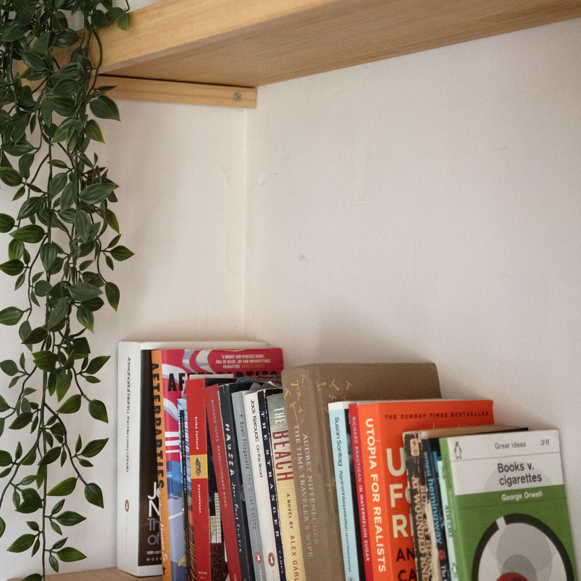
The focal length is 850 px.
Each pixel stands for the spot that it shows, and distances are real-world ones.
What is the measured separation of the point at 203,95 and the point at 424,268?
0.44m

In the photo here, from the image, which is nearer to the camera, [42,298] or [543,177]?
[543,177]

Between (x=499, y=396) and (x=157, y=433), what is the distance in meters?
0.44

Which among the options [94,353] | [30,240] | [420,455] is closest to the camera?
[420,455]

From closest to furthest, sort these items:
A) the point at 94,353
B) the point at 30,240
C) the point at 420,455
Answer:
the point at 420,455 → the point at 30,240 → the point at 94,353

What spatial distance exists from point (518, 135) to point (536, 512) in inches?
15.1

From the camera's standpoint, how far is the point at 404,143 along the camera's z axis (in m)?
1.04

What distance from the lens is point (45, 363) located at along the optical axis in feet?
3.13

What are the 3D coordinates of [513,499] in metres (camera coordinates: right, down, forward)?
(0.21, 0.20, 0.82)

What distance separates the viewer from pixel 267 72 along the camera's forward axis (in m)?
1.16

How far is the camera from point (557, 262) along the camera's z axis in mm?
872

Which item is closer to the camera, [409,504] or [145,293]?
[409,504]

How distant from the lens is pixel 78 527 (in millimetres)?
1124

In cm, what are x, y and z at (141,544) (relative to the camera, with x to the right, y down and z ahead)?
(-20, 33, 112)

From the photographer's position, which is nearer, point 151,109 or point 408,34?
point 408,34

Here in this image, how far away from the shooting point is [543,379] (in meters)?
0.88

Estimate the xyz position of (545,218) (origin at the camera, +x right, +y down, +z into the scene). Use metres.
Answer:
(0.26, -0.07, 0.88)

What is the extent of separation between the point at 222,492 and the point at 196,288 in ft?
1.11

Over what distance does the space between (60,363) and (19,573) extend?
11.6 inches

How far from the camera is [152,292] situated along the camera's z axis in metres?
1.19

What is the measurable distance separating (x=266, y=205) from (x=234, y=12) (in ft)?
1.53

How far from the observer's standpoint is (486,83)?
37.2 inches

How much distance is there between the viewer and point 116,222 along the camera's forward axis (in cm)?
100
